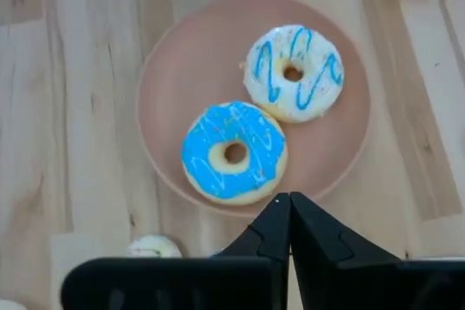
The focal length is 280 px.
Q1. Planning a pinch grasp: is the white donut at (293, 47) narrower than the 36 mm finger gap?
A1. No

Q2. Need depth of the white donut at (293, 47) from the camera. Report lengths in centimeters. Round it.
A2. 22 cm

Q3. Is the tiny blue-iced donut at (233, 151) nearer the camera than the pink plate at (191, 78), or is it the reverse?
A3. The tiny blue-iced donut

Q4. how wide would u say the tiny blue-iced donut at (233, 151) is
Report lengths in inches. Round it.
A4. 3 in

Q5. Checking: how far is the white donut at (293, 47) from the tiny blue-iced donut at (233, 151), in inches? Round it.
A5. 4 in

